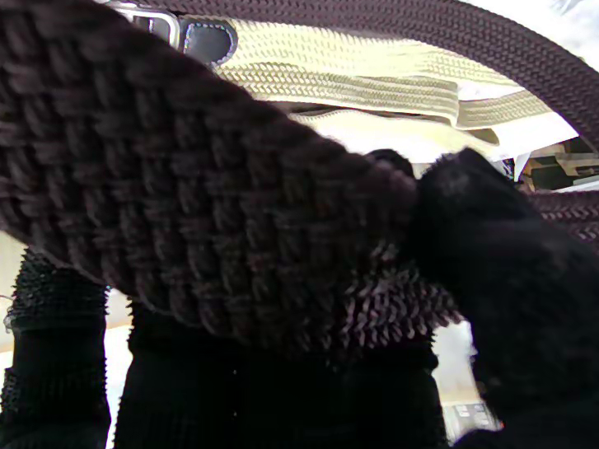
Q1. How far from the camera would you say pixel column 162, row 155 is in inches? Return JSON.
A1. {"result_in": 2.8}

Q2. Would you say pixel column 7, row 255 lies more than 8 inches from where the camera is? Return JSON.
A2. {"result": true}

Q3. How far off is pixel column 162, row 155 from pixel column 212, row 165 in inches? Return JSON.
A3. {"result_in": 0.3}

Q4. What's the spatial distance between pixel column 7, row 255 and pixel column 71, row 60 in inches? Return JSON.
A4. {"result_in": 22.2}

Q5. What distance separates pixel column 304, row 185 from the camera in inches? Return JSON.
A5. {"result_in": 3.0}

